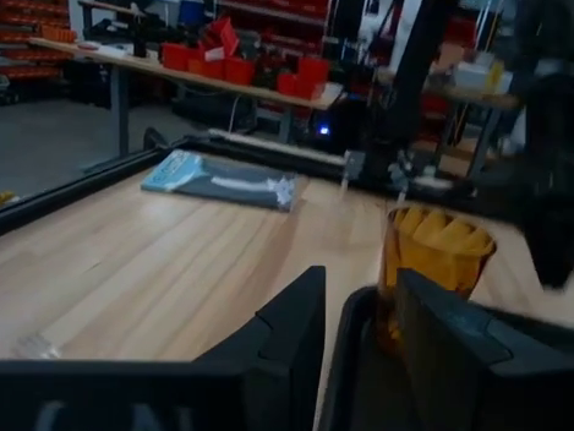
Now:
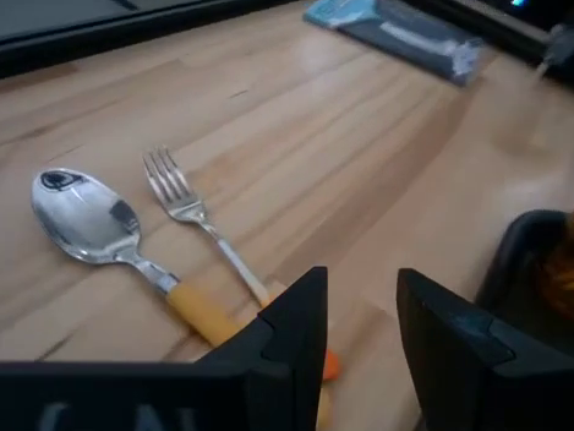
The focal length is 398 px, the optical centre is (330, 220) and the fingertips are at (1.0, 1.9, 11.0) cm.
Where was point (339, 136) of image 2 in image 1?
[196, 277]
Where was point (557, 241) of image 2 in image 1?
[376, 307]
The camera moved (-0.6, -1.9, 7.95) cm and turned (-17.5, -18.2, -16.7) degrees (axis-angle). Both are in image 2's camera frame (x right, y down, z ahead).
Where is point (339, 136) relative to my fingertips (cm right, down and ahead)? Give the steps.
In image 1: (196, 277)
Lens distortion: small
Without the rotation = (196, 277) rotated by (17.5, 18.2, 16.7) degrees = (333, 134)
Parallax in x = 333 - 339 = -6 px, too small to triangulate
Depth by eye: about 34.6 cm
Right of the camera = (x - centre x) * depth / focal length = (339 - 330) * 34.6 / 398 = 0.8 cm
Down from the camera = (y - centre y) * depth / focal length = (136 - 220) * 34.6 / 398 = -7.3 cm
Offset = (right, down, depth) - fingertips = (0.8, -7.3, 34.6) - (1.0, 1.9, 11.0) = (-0.2, -9.2, 23.6) cm
Between the fingers? no
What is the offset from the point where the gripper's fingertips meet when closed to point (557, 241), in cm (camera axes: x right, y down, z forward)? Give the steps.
In image 1: (376, 307)
Lens distortion: small
Without the rotation = (376, 307) rotated by (17.5, 18.2, 16.7) degrees = (498, 216)
Parallax in x = 498 - 557 = -59 px
Pixels from centre = 498 - 330 = 168 px
Depth = (focal length * move right - pixels from centre * move ahead) / parallax = (398 * (-0.6) - 168 * 7.95) / (-59) = (-238.8 - 1335.6) / (-59) = -1574.4 / (-59) = 26.7 cm
Right of the camera = (x - centre x) * depth / focal length = (557 - 330) * 26.7 / 398 = 15.2 cm
Down from the camera = (y - centre y) * depth / focal length = (241 - 220) * 26.7 / 398 = 1.4 cm
Offset = (right, down, depth) - fingertips = (15.2, 1.4, 26.7) - (1.0, 1.9, 11.0) = (14.2, -0.5, 15.7) cm
Between the fingers? no
